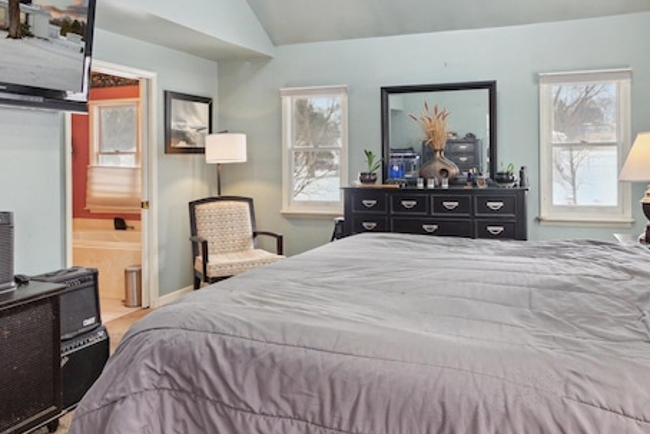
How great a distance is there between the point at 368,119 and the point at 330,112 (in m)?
0.43

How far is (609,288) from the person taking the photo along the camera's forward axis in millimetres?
2008

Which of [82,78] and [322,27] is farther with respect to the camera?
[322,27]

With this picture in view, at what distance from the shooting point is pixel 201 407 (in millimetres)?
1598

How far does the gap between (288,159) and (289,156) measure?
3 cm

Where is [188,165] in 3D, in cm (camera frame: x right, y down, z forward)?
(-137, -52, 559)

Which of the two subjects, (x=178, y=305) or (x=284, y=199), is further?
(x=284, y=199)

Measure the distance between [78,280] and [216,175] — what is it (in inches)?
115

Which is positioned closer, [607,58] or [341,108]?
[607,58]

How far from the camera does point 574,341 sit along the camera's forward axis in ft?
4.79

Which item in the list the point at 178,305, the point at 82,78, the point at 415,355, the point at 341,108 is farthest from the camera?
the point at 341,108

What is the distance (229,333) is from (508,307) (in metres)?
0.89

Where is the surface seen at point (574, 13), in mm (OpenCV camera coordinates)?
(2164, -1762, 4773)

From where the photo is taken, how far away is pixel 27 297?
2.70 metres

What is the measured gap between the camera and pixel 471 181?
16.0 ft

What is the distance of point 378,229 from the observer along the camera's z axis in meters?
4.90

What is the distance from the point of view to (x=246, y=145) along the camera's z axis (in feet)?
19.5

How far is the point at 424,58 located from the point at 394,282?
365 cm

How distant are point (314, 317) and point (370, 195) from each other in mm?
3271

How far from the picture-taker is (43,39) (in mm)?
3065

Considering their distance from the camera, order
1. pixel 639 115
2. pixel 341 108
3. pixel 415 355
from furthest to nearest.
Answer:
pixel 341 108
pixel 639 115
pixel 415 355

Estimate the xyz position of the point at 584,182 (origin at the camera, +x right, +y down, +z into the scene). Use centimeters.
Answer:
(229, -31, 492)

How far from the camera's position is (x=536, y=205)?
16.5ft
